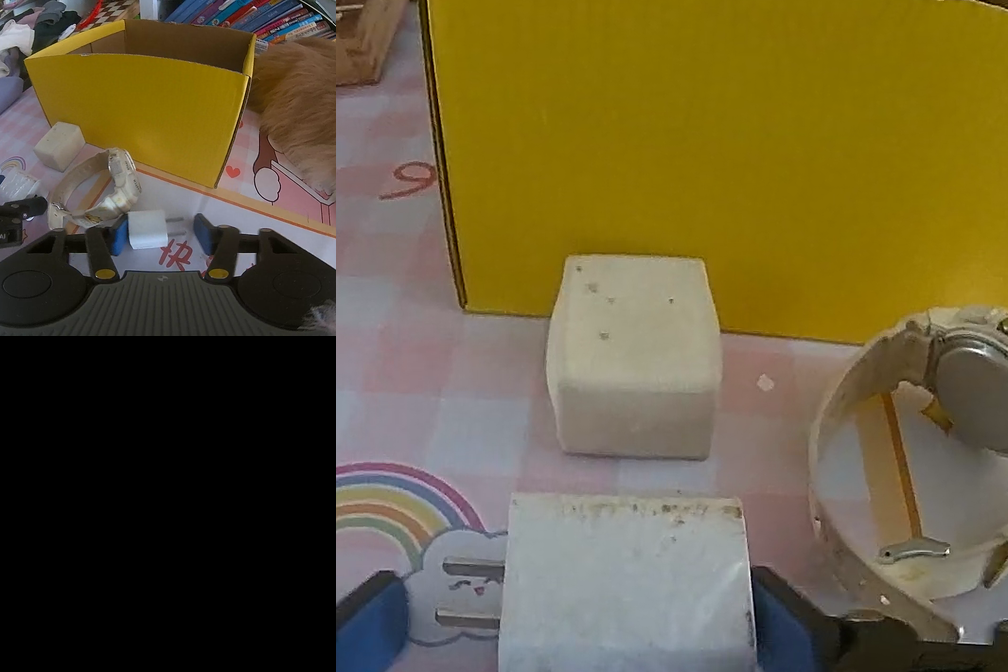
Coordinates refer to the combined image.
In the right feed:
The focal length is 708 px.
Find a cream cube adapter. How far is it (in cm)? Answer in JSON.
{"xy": [634, 354], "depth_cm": 17.7}
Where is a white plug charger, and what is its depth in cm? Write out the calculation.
Location: (624, 600)
Edges: (502, 598), (752, 604)
Size in pixels = √((752 - 502)² + (604 - 598)²) = 250 px
Actual size ≈ 4.9 cm
Distance from the camera = focal length · actual size / size in pixels = 708 · 4.9 / 250 = 13.9 cm
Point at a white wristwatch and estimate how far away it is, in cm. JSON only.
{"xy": [944, 459], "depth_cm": 18.8}
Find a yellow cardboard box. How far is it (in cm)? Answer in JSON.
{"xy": [813, 136], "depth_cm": 16.3}
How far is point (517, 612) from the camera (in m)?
0.13
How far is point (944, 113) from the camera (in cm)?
15.0
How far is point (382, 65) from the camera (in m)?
0.35
